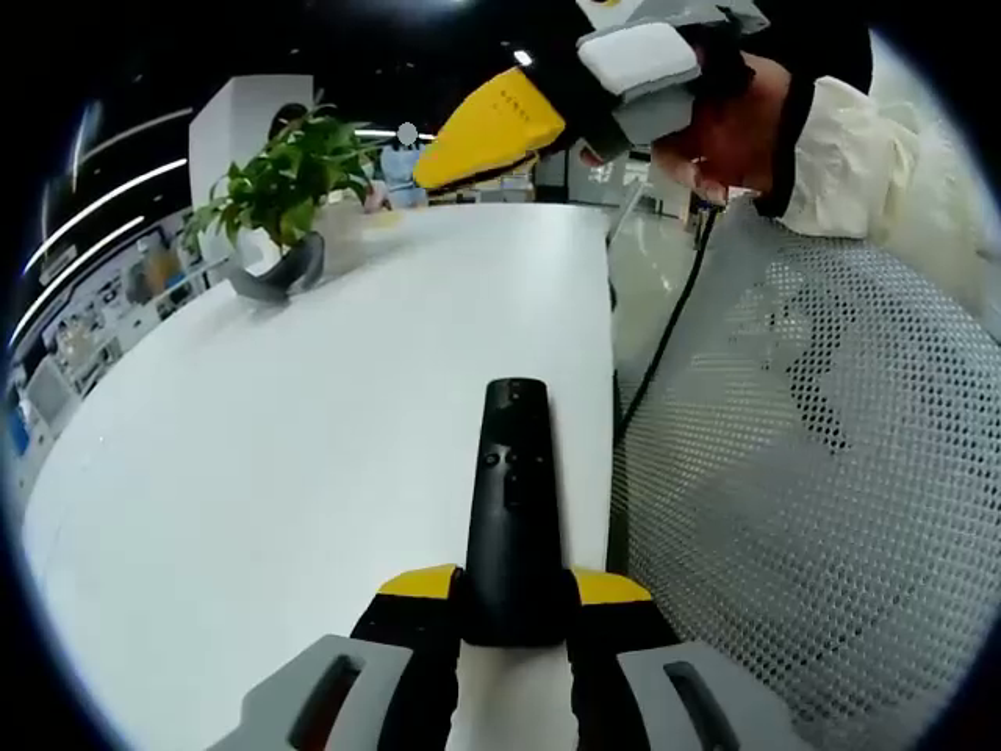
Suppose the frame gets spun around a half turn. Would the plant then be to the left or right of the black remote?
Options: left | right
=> right
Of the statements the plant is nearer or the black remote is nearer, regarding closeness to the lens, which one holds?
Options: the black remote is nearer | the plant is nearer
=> the black remote is nearer
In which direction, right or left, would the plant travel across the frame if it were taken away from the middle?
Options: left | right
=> left
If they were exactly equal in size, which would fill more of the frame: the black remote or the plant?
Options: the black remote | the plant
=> the black remote
